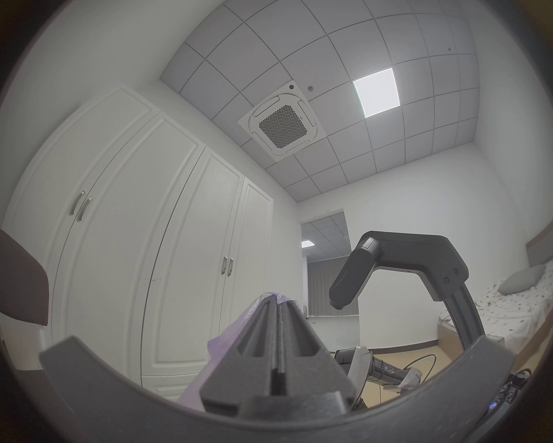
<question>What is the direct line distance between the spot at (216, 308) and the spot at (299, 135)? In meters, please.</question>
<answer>About 2.172 m, straight-line.</answer>
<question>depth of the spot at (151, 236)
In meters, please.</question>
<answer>About 0.547 m from the camera.</answer>
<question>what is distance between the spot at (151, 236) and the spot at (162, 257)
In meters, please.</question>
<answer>I'd say 0.108 m.</answer>
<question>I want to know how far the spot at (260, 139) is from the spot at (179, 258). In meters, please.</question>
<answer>Approximately 1.960 m.</answer>
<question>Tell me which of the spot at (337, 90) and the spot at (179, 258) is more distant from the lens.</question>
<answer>Farther: the spot at (337, 90)</answer>
